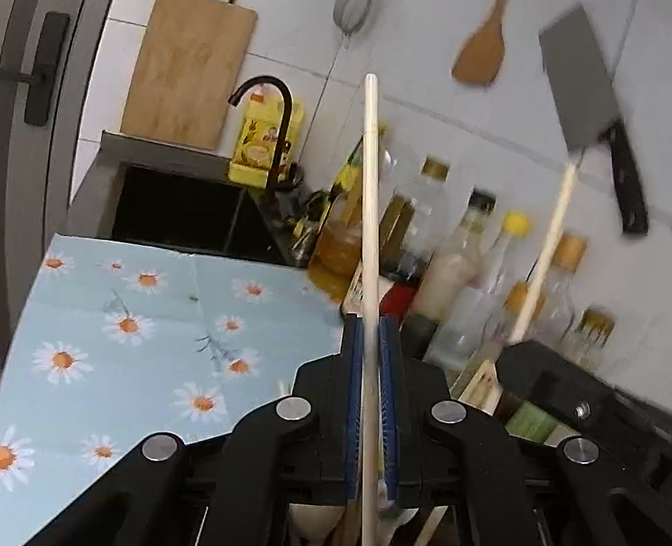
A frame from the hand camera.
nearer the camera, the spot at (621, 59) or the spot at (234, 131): spot at (621, 59)
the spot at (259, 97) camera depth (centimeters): 96.9
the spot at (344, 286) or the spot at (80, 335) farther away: spot at (344, 286)
